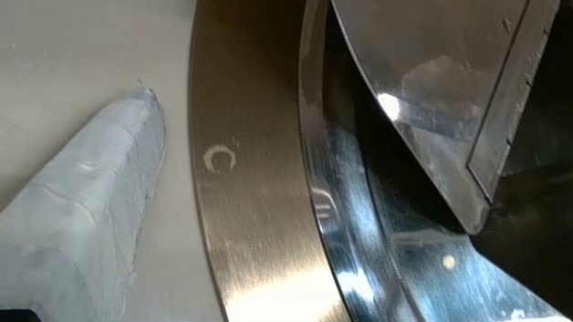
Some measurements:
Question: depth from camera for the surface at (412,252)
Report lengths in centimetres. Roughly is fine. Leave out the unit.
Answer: 15

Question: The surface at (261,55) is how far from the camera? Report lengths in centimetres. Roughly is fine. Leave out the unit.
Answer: 15

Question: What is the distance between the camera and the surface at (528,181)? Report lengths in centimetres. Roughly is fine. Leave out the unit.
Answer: 18

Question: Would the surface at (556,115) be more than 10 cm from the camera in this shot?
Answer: Yep

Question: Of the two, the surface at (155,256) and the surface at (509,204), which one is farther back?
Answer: surface at (509,204)

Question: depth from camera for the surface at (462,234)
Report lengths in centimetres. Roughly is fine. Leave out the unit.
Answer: 16

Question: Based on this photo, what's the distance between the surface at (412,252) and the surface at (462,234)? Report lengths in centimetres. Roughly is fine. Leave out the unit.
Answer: 2

